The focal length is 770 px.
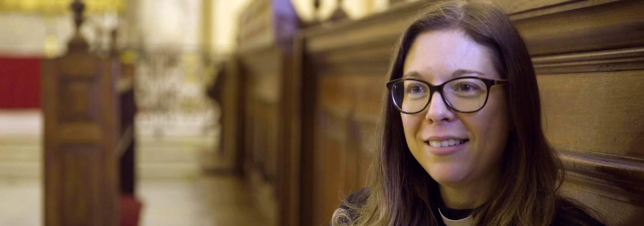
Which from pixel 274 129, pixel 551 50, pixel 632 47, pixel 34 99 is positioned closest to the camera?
pixel 632 47

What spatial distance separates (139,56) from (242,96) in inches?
177

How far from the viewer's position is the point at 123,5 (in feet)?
46.9

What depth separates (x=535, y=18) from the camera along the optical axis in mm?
1268

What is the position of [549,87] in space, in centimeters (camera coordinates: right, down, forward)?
(39, -4, 130)

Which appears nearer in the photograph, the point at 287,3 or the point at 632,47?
the point at 632,47

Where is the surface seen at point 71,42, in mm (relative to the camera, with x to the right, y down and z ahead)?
(-1301, -368, 4010)

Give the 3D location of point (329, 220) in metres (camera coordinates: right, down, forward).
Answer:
(0.03, 0.42, 3.02)

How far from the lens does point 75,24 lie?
417 cm

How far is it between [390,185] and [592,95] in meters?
0.34

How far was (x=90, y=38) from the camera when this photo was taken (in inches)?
540

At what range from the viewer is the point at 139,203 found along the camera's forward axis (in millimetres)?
5463

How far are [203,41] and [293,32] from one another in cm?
1027

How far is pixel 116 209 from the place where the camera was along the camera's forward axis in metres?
3.69

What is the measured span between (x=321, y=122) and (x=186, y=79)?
31.7 feet

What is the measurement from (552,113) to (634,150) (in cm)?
24

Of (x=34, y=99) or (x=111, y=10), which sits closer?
(x=34, y=99)

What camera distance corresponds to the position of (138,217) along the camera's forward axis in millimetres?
5095

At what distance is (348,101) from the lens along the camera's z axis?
2.72 m

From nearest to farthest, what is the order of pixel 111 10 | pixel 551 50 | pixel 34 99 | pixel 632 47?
pixel 632 47 < pixel 551 50 < pixel 34 99 < pixel 111 10

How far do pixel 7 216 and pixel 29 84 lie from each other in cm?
465

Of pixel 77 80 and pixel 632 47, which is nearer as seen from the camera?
pixel 632 47

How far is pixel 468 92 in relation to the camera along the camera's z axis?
1045 mm
